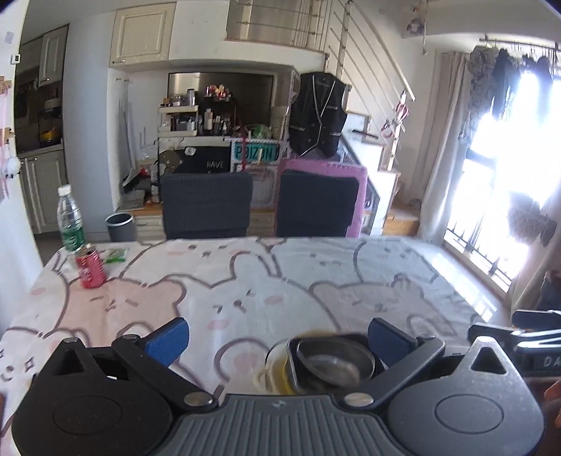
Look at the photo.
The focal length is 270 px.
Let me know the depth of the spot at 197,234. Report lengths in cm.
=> That's 115.7 cm.
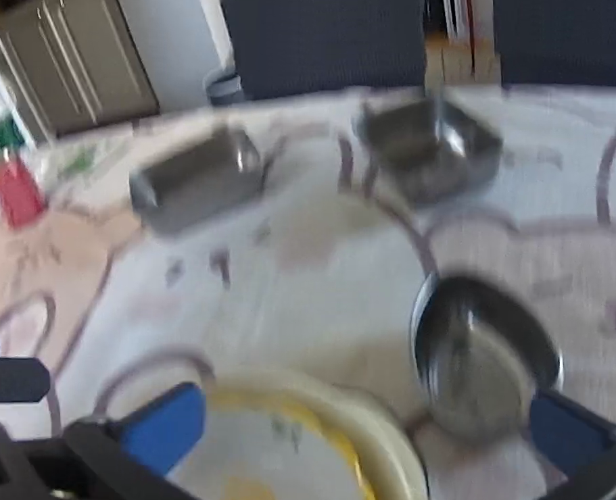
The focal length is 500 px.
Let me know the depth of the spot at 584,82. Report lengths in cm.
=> That's 89.6 cm.
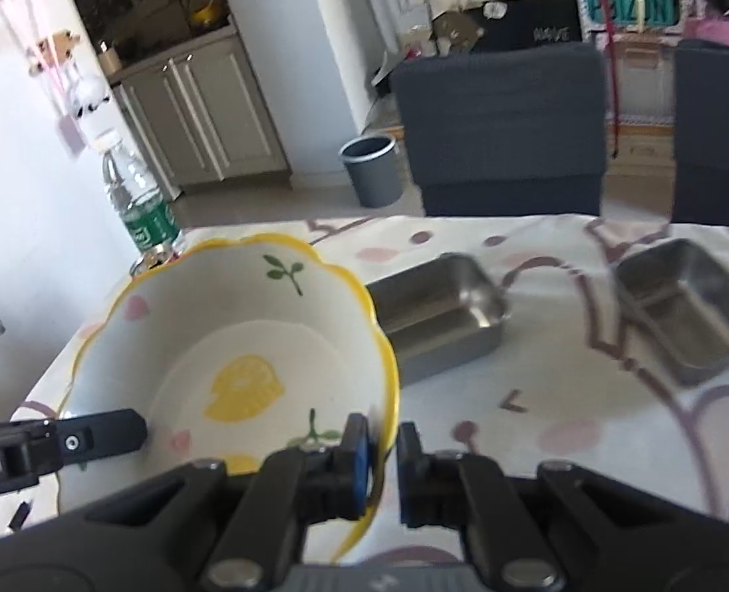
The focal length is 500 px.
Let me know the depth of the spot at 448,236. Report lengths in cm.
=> That's 55.7 cm.
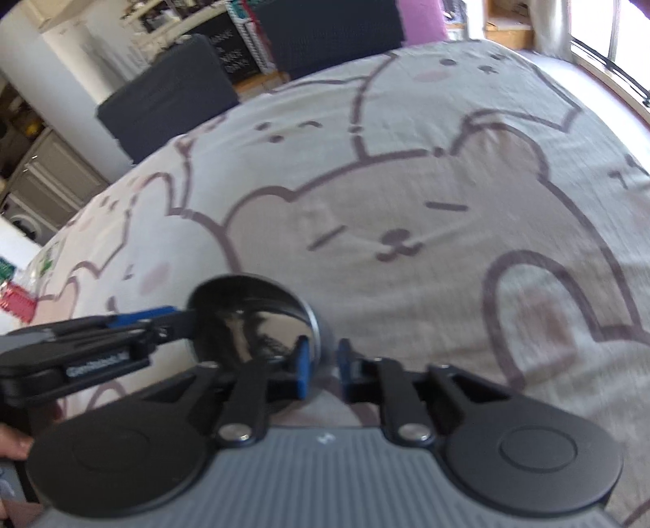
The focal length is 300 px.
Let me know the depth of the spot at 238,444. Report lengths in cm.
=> That's 5.2 cm.
